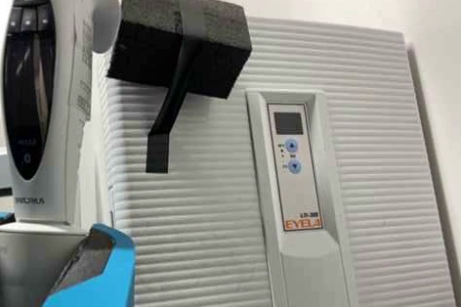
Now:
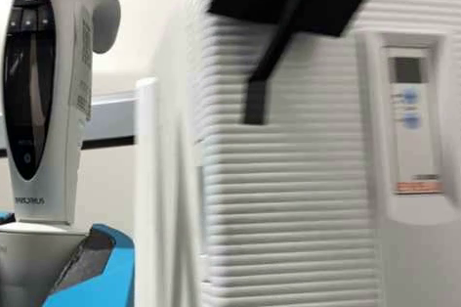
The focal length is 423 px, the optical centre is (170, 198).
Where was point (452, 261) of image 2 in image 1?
[336, 288]
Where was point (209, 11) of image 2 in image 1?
[108, 75]
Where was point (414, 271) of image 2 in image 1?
[304, 299]
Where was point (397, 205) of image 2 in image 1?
[286, 241]
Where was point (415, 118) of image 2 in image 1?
[297, 164]
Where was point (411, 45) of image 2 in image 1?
[290, 102]
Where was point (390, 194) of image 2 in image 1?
[279, 231]
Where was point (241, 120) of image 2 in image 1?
[144, 169]
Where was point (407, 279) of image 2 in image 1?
[298, 306]
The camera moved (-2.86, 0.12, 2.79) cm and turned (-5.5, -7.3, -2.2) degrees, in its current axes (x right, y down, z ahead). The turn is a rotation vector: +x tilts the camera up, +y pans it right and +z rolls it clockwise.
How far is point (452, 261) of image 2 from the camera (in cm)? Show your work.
In image 1: (336, 288)
Lens distortion: too large to triangulate
Estimated depth: about 34.0 cm
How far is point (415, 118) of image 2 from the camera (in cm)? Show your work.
In image 1: (297, 164)
Lens distortion: too large to triangulate
Estimated depth: about 35.5 cm
